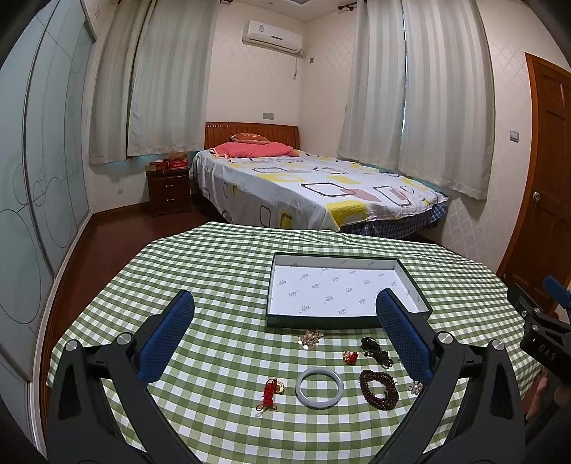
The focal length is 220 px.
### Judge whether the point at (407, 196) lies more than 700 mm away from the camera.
Yes

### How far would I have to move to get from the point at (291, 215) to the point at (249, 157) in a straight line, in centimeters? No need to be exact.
142 cm

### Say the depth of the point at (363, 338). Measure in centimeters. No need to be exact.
33 cm

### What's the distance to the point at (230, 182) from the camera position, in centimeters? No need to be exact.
144 cm

